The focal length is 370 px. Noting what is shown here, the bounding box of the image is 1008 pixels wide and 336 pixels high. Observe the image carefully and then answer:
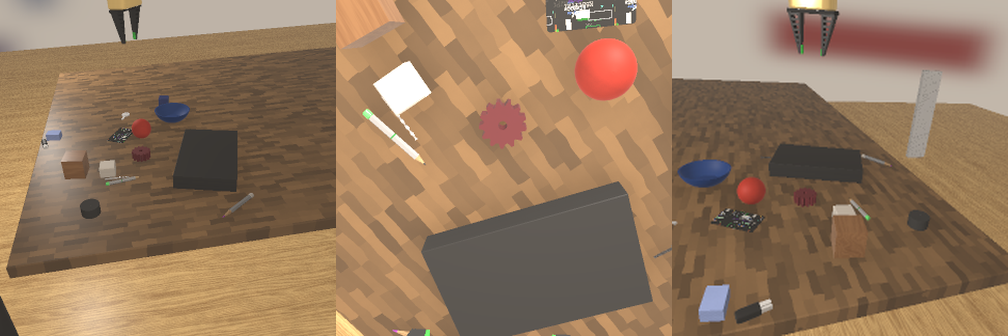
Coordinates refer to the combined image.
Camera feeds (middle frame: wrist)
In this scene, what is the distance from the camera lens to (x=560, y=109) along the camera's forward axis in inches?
15.41

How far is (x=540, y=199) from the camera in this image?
428 mm

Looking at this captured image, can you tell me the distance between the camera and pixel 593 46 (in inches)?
13.10

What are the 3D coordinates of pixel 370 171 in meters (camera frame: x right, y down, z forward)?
(-0.151, 0.004, 0.417)

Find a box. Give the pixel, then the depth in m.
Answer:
[540, 265], 0.416 m

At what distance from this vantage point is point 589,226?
399 mm

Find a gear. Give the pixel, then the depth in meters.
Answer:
(503, 130), 0.379 meters

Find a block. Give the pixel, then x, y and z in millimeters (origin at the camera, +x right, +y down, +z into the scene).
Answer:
[402,88], at (-98, -77, 358)

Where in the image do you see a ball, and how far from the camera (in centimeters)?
(606, 70), 32.3 centimeters

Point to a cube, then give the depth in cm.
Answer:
(355, 5), 31.1 cm

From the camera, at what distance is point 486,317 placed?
44.2cm

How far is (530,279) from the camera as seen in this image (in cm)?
42.3

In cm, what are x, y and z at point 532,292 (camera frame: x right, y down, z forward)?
(3.3, 14.5, 42.9)

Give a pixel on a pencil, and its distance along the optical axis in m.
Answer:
(393, 136), 0.395 m

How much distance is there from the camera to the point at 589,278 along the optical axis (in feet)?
1.383

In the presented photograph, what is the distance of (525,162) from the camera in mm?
412
